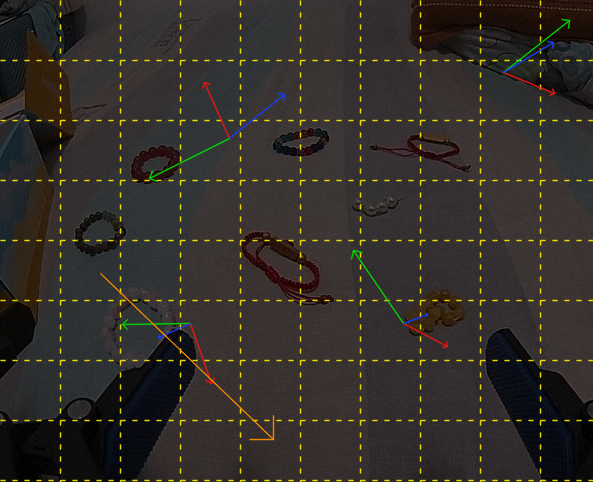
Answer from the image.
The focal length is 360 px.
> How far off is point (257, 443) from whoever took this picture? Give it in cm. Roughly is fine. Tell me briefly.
Depth: 20 centimetres.
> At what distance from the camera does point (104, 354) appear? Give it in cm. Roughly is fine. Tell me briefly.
25 centimetres, roughly.
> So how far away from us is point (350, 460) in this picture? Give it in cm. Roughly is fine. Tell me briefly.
19 centimetres.
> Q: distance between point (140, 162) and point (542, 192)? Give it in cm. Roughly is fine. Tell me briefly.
It's about 50 centimetres.
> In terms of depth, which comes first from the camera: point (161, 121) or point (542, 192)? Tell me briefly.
Closer: point (542, 192)
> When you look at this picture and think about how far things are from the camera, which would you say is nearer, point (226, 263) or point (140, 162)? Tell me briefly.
Point (226, 263) is closest.
